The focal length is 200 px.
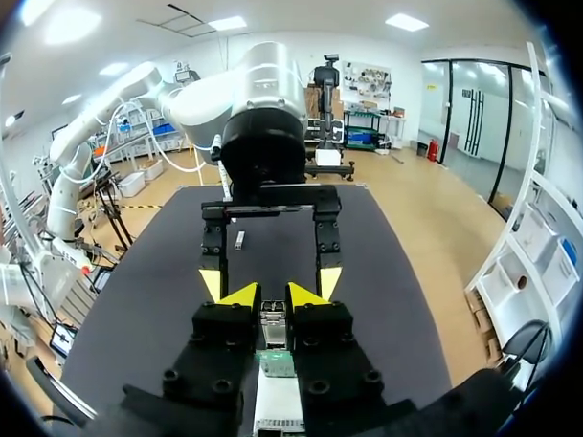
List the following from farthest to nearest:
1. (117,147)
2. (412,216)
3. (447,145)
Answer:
(447,145)
(117,147)
(412,216)

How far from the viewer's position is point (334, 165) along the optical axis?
2356 mm

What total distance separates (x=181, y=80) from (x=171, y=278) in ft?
14.179

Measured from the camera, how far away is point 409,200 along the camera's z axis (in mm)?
2026

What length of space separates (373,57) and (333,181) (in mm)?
2889

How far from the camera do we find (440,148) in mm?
3118

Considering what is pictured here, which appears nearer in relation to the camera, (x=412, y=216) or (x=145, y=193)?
(x=412, y=216)

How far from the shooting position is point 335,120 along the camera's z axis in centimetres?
302.0

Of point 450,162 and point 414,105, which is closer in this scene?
point 450,162

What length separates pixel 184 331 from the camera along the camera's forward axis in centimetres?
25.9

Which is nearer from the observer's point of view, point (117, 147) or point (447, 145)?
point (117, 147)

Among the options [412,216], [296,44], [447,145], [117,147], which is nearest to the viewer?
[412,216]

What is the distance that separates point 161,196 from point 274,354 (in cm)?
268.6

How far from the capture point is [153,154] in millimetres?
3519

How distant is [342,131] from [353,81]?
3.899 ft

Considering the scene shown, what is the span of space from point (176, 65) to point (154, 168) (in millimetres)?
2349

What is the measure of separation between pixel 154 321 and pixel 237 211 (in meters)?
0.274

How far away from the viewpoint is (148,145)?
120.61 inches

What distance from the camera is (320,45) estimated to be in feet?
8.735

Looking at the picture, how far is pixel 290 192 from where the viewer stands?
0.188 metres

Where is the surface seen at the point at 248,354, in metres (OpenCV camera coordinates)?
(-0.016, 0.055, 0.067)

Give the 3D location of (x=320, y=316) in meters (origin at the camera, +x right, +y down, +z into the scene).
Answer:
(0.013, 0.043, 0.081)

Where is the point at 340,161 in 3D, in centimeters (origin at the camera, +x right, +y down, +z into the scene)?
(60.4, -70.1, 236.7)
